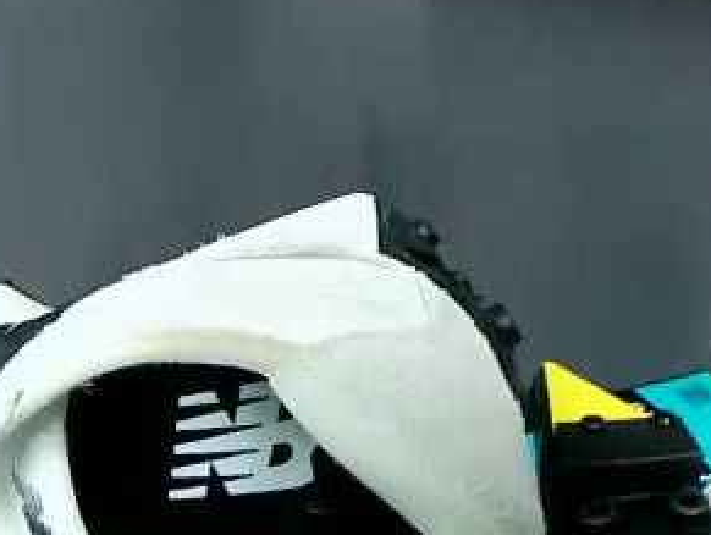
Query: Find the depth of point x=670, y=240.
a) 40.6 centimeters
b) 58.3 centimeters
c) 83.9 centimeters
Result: a
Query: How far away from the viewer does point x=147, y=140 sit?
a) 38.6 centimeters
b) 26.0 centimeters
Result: a
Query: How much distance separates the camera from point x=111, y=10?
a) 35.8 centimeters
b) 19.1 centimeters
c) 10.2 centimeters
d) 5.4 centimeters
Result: a
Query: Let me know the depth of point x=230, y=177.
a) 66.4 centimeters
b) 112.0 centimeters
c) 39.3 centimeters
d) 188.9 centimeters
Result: c
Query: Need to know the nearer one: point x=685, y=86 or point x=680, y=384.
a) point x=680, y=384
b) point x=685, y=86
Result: b
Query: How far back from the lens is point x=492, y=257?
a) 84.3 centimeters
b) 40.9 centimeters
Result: b
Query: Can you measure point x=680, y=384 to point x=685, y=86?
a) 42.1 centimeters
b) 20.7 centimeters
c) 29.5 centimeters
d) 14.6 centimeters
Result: c
